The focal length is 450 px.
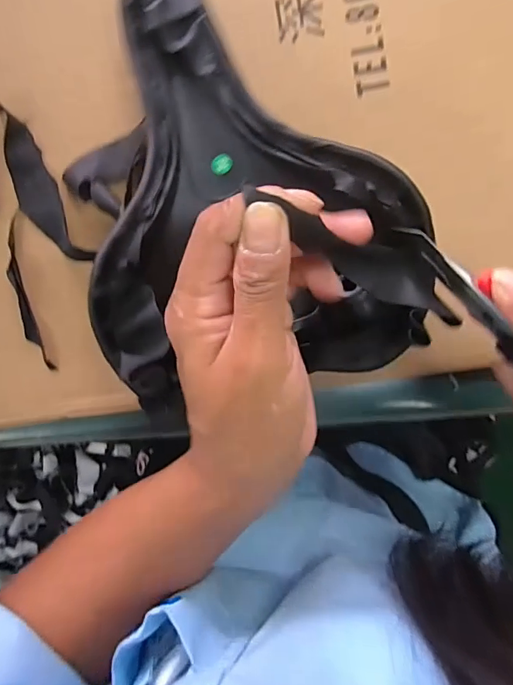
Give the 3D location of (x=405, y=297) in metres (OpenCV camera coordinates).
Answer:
(0.068, -0.023, 0.219)

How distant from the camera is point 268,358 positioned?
0.519 ft

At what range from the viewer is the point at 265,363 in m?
0.158

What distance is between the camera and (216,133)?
8.88 inches

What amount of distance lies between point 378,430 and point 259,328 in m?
0.351

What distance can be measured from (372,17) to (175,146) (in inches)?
5.79

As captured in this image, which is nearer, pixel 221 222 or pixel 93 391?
pixel 221 222

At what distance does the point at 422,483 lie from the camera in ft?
1.478

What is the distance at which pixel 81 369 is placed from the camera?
28.5cm

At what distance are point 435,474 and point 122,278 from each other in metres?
0.371

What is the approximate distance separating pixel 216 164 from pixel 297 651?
0.219m

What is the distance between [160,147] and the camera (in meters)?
0.222

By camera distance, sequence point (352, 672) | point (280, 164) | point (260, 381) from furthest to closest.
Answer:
point (280, 164) → point (352, 672) → point (260, 381)

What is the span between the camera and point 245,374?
0.158 metres

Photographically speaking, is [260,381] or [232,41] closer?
[260,381]

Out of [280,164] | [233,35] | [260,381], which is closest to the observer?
[260,381]

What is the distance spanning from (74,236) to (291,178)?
0.139 metres

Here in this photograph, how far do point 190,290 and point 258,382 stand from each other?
0.043 meters

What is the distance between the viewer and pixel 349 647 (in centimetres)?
20.3

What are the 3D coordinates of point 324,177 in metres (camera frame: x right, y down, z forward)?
(0.033, -0.082, 0.215)

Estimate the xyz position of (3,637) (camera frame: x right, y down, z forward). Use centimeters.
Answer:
(-11.2, 12.7, 20.4)

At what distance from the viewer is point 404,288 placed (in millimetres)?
219

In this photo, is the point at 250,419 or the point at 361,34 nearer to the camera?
the point at 250,419
